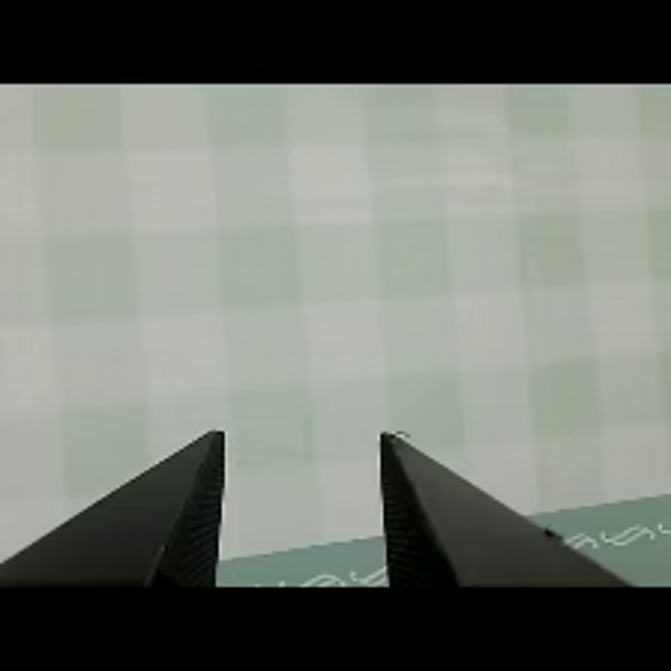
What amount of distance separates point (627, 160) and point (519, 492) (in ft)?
0.626

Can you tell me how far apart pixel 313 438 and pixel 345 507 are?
0.038m

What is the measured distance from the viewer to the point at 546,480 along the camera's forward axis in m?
0.378

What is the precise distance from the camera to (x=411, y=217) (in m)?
0.367

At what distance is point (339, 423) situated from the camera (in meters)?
0.354

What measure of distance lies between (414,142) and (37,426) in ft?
0.754

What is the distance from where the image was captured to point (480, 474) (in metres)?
0.370

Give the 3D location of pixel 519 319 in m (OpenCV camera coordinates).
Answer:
(0.109, -0.015, 0.379)

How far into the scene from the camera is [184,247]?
13.45 inches

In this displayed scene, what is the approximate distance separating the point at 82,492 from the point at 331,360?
131 millimetres

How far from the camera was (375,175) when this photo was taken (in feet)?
1.192

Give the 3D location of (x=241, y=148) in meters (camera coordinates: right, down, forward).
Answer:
(-0.035, -0.097, 0.349)

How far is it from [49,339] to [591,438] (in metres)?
0.280

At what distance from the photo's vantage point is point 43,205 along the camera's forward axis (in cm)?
32.8

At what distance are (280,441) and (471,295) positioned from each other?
0.125 metres

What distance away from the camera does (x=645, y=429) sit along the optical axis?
1.289 feet

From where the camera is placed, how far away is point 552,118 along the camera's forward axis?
38.5 centimetres

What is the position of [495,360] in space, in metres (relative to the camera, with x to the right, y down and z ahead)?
(0.095, 0.007, 0.375)
